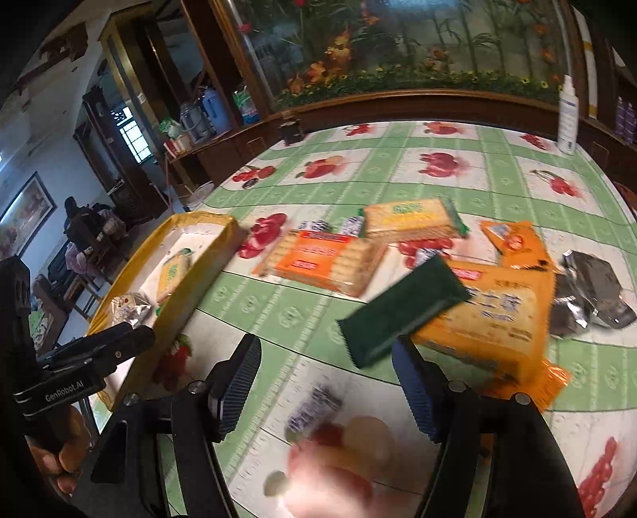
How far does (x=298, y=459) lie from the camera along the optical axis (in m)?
0.129

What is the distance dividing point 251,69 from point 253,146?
1.694 ft

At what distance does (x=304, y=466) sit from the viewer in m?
0.124

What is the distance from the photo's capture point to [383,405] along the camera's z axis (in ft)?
0.462

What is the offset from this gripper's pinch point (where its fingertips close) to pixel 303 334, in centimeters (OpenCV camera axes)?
(-1.9, 1.3, 6.6)

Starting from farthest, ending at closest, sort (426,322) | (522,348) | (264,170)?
(264,170) > (426,322) > (522,348)

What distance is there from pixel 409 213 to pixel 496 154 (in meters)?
0.256

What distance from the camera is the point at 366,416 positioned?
0.139 m

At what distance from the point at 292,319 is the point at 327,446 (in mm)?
111

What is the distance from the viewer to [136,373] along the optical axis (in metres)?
0.184

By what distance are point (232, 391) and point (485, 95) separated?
126.1 cm

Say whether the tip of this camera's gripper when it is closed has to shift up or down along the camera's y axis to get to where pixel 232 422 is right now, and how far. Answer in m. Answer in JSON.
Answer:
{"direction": "down", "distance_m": 0.017}

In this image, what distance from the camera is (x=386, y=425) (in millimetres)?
131

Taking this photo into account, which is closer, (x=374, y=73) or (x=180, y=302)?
(x=180, y=302)

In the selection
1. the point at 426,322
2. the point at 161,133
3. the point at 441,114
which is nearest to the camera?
the point at 426,322

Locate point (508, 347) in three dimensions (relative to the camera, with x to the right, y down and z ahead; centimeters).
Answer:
(10.3, 4.1, 10.5)

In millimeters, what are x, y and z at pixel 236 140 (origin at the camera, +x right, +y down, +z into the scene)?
(-544, -824, 1277)

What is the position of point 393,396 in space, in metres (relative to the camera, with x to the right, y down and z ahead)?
(0.045, 0.080, 0.143)

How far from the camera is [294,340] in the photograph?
0.195 meters

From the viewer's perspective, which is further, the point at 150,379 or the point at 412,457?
the point at 150,379

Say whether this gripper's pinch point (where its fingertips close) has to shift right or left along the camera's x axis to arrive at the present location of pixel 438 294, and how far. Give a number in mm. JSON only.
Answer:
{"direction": "right", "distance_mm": 73}

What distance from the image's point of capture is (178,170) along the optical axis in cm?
175.0

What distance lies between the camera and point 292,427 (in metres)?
0.134

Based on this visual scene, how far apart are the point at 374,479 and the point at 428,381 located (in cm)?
9.2

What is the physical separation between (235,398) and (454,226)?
8.61 inches

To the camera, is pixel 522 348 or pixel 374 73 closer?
pixel 522 348

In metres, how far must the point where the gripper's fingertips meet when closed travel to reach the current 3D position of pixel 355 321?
0.053
